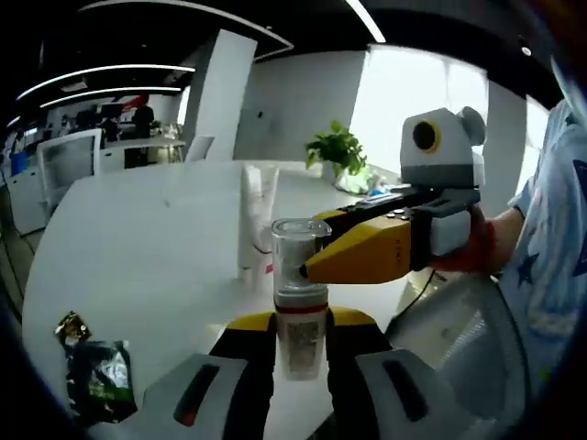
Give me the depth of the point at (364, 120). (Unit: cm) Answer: It's about 221.7 cm away.
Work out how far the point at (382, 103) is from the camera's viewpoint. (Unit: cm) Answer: 200.2 cm, roughly.
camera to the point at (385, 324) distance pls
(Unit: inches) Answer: Roughly 10.0 in from the viewpoint.
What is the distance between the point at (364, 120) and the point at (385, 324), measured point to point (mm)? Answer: It's about 2569 mm.
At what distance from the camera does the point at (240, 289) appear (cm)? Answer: It's roughly 27.8 cm from the lens.
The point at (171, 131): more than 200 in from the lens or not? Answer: No.
